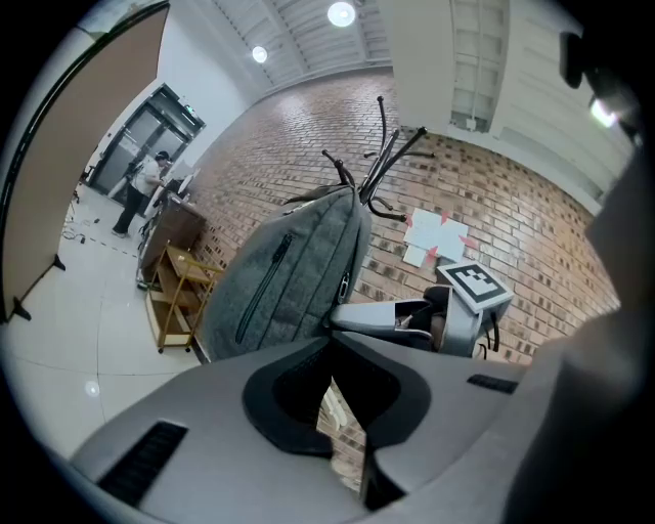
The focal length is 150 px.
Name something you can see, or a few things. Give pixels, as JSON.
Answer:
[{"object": "person", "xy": [139, 194]}]

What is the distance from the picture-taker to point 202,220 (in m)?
1.341

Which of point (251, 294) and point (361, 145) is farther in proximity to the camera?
point (361, 145)

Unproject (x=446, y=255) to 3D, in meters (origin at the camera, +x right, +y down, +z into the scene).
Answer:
(0.551, -0.021, 0.615)

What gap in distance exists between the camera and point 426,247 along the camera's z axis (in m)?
0.662

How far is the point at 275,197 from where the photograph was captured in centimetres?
112.7

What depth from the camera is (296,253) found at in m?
0.202

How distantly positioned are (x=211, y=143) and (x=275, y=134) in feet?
10.046

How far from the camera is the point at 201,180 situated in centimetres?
204.1

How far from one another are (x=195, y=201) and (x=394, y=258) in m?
2.665

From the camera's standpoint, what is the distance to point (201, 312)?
3.362 ft

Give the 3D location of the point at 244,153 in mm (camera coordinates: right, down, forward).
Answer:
(-1166, -1484, 1732)

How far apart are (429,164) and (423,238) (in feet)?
1.838

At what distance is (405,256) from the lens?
2.242 ft

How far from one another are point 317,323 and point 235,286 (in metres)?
0.133

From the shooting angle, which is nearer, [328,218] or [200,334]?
[328,218]

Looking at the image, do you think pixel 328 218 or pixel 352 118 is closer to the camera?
pixel 328 218

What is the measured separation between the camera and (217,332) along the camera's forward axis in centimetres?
18.8
